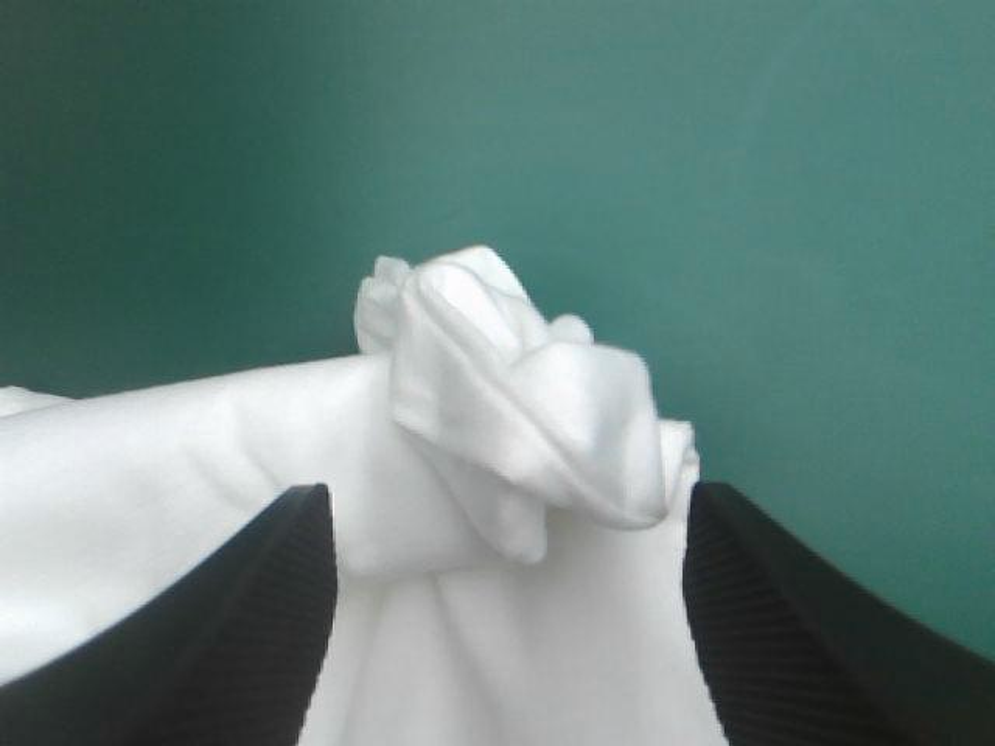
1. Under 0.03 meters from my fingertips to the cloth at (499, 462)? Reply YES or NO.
YES
